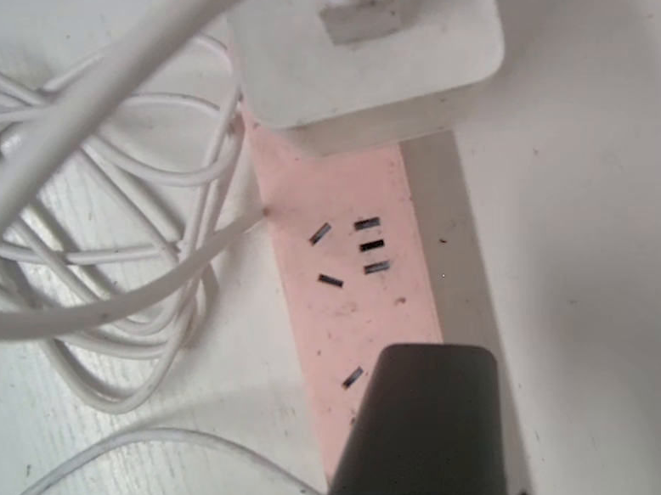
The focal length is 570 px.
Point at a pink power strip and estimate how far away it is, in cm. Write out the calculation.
Location: (339, 210)
Opposite edges: (286, 295), (426, 262)
Apparent size = √((426 − 286)² + (295 − 262)²) = 144 px
Real size ≈ 4.4 cm
Distance from the camera = focal length × real size ÷ apparent size = 570 × 4.4 ÷ 144 = 17.4 cm
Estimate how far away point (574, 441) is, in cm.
20.7
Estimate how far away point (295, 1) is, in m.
0.116
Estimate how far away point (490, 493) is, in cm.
8.0
